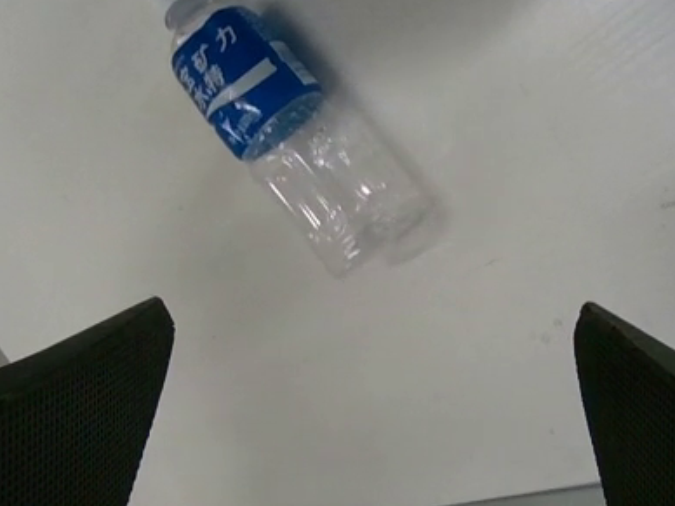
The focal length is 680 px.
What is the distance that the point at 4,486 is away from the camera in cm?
9.3

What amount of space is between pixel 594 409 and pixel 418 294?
0.313 metres

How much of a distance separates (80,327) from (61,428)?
0.702 m

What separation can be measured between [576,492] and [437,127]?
255mm

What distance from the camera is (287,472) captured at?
25.12 inches

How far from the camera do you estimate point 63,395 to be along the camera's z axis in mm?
108

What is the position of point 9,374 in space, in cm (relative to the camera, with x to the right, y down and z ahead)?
(-4.8, 1.8, 10.5)

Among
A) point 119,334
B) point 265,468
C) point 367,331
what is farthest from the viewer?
point 265,468

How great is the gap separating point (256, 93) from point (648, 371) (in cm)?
31.6

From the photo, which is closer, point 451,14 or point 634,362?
point 634,362

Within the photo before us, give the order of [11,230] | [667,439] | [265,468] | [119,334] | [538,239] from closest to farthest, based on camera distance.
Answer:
[667,439] → [119,334] → [538,239] → [265,468] → [11,230]

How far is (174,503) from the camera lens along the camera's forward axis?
2.707ft

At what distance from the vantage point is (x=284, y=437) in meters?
0.614

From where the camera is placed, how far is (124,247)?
0.639 meters

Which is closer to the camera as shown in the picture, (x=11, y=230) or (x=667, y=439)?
(x=667, y=439)

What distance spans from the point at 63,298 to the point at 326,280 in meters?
0.393

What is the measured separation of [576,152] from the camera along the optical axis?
1.097ft

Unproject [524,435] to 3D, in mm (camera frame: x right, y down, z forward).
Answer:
(123, 120, 440)

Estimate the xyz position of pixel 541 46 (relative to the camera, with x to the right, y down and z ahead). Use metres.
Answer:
(0.100, -0.101, 0.322)

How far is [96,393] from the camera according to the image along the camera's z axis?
0.118 meters

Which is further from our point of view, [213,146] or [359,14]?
[213,146]

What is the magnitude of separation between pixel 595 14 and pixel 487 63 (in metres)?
0.061

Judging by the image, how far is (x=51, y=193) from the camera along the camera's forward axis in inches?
26.67
